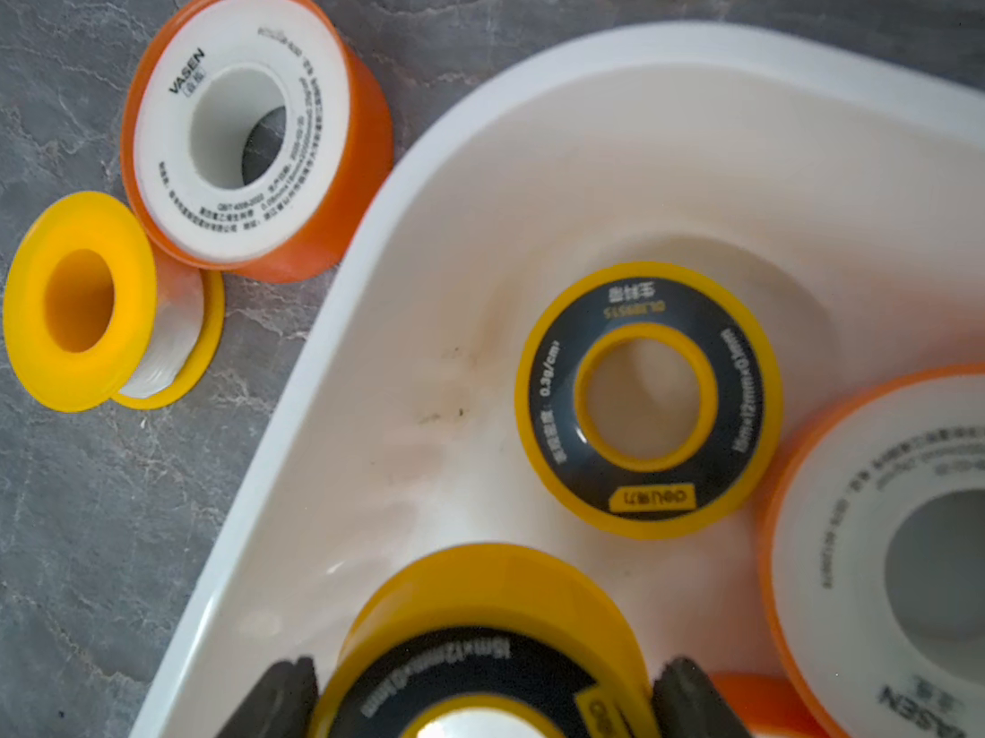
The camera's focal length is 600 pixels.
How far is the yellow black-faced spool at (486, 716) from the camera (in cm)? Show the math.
Actual span ~ 4.6 cm
Edges: (314, 716), (652, 716)
Apparent span = 652 - 314 = 338 px
Distance from the camera = focal length * actual span / apparent span = 600 * 4.6 / 338 = 8.2 cm
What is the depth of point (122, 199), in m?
0.197
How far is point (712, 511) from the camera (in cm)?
12.0
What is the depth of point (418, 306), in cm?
11.1
